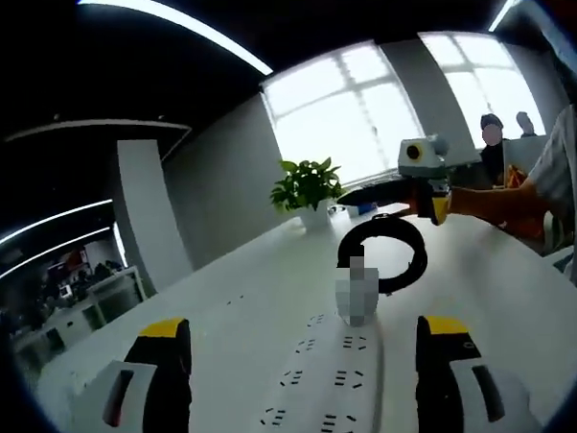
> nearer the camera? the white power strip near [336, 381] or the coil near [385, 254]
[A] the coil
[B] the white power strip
[B] the white power strip
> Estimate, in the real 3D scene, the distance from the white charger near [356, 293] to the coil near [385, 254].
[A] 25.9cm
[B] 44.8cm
[A] 25.9cm
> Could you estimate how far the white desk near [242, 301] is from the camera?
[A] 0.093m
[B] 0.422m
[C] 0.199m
[B] 0.422m
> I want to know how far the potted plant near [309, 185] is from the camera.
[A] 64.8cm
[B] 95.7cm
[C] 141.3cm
[B] 95.7cm
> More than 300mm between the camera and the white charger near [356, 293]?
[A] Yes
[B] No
[B] No
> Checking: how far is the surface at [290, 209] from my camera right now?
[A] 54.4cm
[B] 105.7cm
[B] 105.7cm
